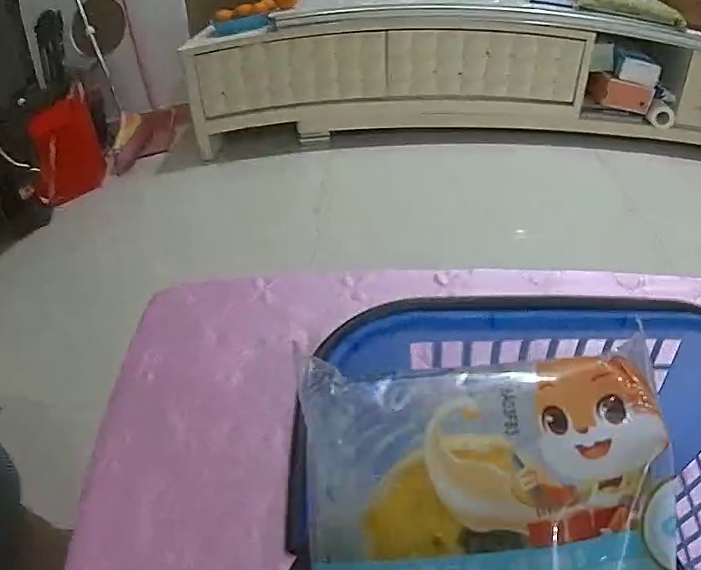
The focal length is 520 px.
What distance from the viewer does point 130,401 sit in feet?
1.156

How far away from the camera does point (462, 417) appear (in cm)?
9.2

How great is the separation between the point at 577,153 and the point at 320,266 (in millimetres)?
843

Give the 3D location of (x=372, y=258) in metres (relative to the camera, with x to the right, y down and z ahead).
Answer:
(0.046, -0.057, 1.116)

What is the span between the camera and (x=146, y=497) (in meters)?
0.293

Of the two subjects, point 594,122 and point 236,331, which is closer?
point 236,331

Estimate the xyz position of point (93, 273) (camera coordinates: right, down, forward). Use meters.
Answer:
(-0.686, -0.063, 1.242)

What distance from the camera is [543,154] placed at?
4.534ft

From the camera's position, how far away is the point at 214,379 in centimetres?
35.6

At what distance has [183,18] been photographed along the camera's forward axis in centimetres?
157.3

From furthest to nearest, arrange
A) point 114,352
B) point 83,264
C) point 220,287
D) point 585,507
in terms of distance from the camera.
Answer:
point 83,264 > point 114,352 > point 220,287 > point 585,507

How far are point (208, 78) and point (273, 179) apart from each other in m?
0.381

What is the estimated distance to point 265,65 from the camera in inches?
53.27

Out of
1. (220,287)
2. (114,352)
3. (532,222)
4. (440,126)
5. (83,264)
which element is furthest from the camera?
(440,126)

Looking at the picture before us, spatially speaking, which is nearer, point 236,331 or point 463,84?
point 236,331

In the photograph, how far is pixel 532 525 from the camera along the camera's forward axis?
8.0 cm

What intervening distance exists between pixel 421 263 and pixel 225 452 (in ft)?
2.695

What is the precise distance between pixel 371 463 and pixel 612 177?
1.431 m

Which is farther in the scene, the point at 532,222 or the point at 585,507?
the point at 532,222

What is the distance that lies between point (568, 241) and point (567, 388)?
110.7 cm

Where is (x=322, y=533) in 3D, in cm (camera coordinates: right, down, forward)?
(-0.7, 4.6, 9.0)

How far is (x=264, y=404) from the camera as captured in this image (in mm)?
334

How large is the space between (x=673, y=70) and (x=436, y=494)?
1.672m
